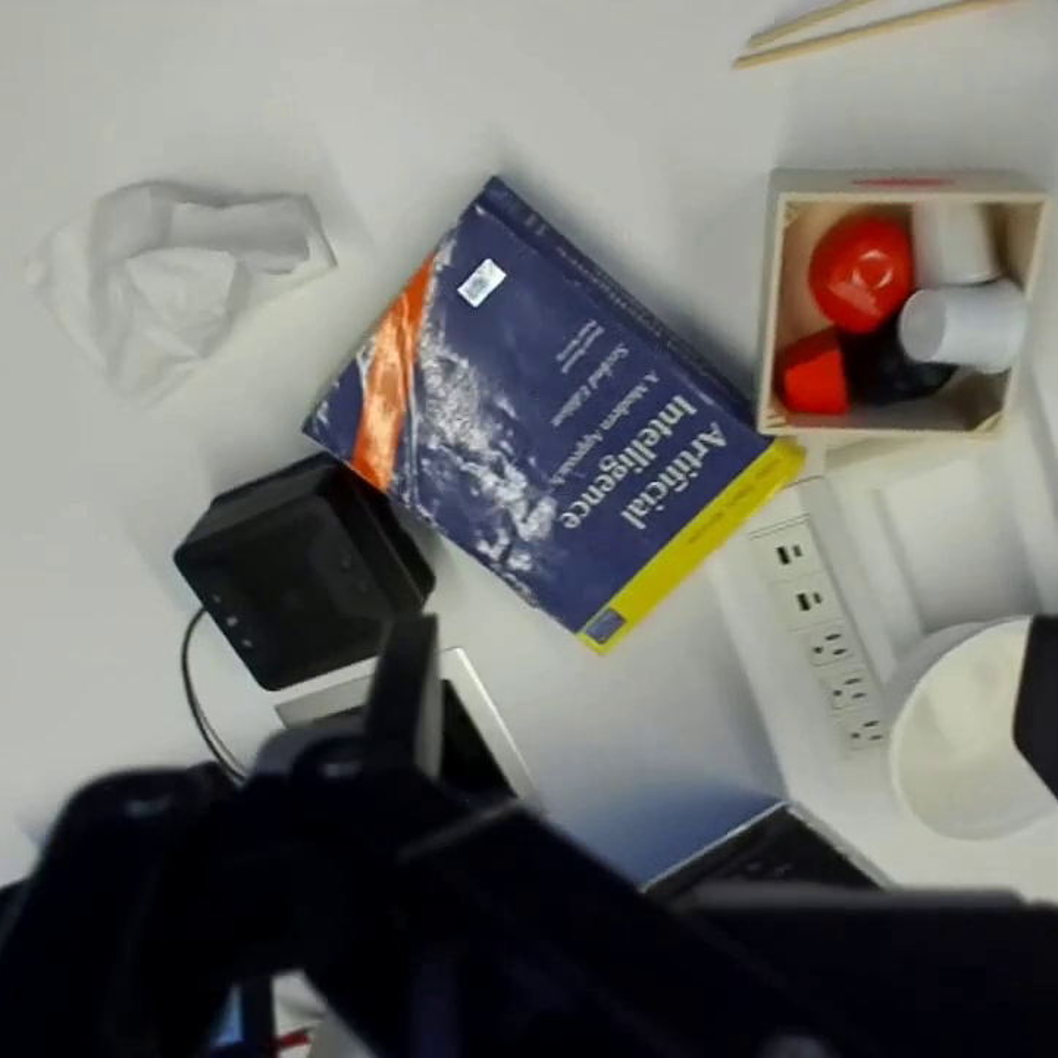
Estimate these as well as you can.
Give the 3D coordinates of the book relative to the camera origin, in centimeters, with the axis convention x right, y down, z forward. (0.1, -7.5, 66.1)
